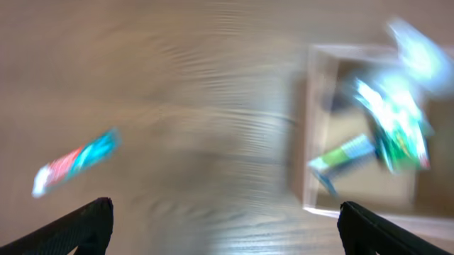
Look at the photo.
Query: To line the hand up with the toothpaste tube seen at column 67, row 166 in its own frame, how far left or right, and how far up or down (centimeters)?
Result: Left: 27.5 centimeters and down: 16.0 centimeters.
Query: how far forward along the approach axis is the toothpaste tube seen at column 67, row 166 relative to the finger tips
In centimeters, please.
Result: 25.1 centimeters.
